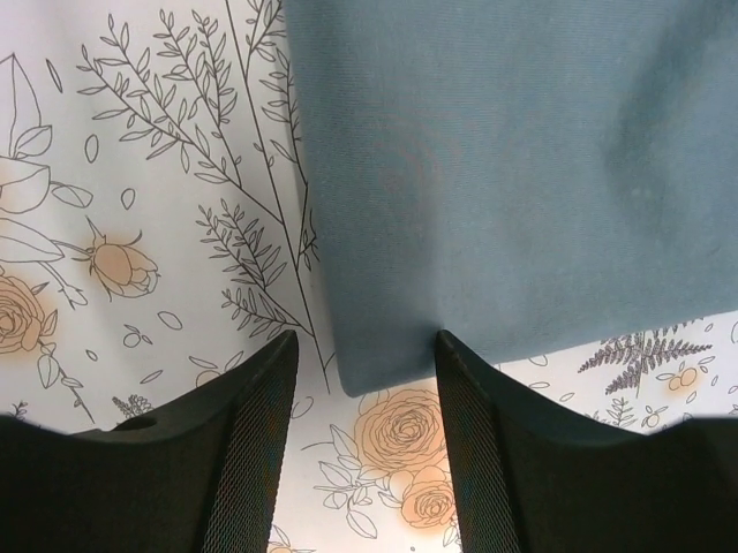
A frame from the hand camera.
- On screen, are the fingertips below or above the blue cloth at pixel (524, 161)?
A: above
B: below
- B
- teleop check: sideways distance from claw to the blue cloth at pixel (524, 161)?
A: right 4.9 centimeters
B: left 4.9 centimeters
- A
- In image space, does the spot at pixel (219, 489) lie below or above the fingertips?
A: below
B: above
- A
